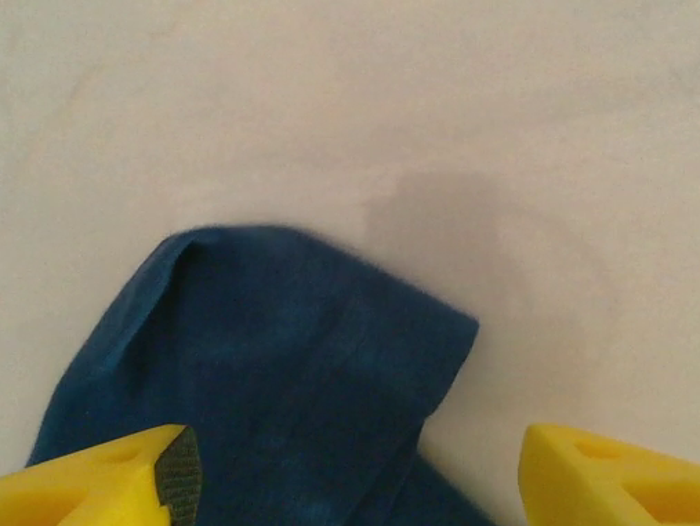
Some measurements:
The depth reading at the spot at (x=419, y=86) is 11cm.
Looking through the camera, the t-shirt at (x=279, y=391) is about 11cm away.
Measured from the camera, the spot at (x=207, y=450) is 11cm away.
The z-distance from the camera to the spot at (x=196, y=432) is 11cm.
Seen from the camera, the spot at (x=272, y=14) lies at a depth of 11cm.
